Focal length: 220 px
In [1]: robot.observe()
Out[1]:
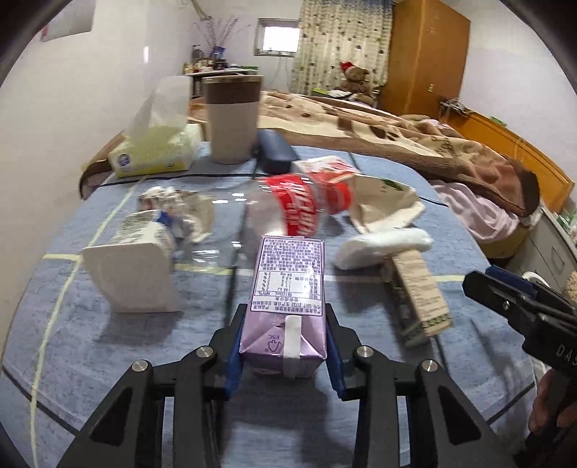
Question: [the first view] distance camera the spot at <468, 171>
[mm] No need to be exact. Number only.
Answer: 528

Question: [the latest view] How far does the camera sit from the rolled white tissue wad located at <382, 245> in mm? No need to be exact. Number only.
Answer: 151

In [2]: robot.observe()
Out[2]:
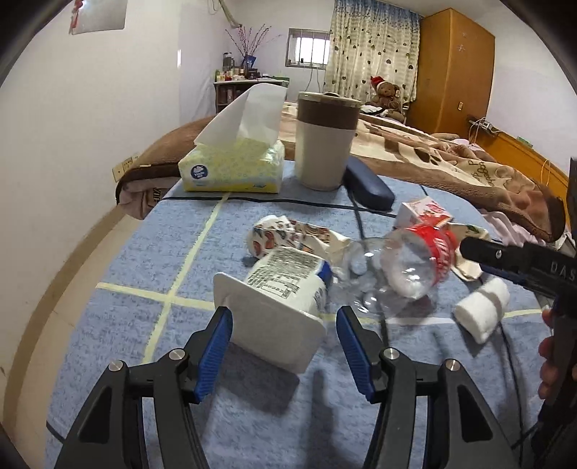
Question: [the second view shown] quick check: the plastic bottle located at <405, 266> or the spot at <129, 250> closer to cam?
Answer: plastic bottle located at <405, 266>

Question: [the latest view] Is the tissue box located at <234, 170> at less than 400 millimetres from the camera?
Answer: yes

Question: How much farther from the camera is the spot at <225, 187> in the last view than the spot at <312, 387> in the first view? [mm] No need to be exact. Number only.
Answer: 160

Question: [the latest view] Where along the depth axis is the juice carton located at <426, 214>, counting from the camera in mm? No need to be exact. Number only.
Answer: 222

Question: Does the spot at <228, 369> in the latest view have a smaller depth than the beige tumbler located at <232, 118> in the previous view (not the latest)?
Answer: yes

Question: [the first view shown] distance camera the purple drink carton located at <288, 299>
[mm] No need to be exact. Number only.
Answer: 100

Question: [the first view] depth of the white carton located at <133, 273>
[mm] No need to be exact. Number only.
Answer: 108

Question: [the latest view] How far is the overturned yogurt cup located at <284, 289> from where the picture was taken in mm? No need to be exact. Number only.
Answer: 119

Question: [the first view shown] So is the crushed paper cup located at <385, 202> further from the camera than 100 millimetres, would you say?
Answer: yes

